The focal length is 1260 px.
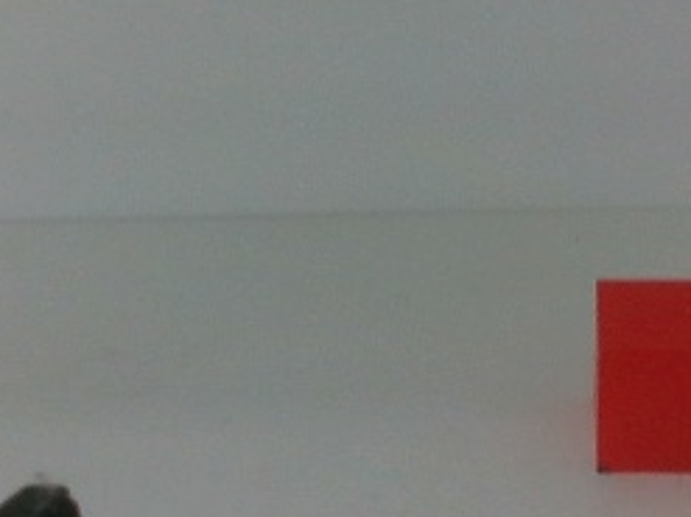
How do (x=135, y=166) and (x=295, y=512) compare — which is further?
(x=135, y=166)

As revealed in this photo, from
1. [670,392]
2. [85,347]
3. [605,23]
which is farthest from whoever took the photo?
[605,23]

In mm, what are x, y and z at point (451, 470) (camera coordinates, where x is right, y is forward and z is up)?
(37, 443, -75)

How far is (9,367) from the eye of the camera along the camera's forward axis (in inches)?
20.46

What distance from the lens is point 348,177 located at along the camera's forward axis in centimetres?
64.1

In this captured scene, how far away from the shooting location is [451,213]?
0.629 m

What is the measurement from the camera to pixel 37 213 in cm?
66.0

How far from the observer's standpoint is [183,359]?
51.9cm

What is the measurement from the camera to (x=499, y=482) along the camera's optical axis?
1.427 feet

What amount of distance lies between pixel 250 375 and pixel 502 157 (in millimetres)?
195

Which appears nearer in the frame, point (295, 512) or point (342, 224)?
point (295, 512)

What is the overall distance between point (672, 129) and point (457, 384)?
0.204m

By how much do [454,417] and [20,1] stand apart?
0.979 feet

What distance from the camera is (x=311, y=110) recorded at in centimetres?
62.6

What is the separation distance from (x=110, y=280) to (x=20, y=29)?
0.442 ft

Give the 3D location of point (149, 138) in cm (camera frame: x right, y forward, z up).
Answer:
(-9.8, 63.8, 6.0)

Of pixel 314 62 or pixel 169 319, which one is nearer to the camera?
pixel 169 319

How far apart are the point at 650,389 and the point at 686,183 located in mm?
233

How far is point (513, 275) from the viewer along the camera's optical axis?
0.568m

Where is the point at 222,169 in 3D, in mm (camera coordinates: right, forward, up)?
(-62, 643, 45)

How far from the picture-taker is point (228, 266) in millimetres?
585

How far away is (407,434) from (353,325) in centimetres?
8.4

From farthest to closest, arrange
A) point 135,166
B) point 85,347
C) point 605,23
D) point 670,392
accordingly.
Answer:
point 135,166 → point 605,23 → point 85,347 → point 670,392
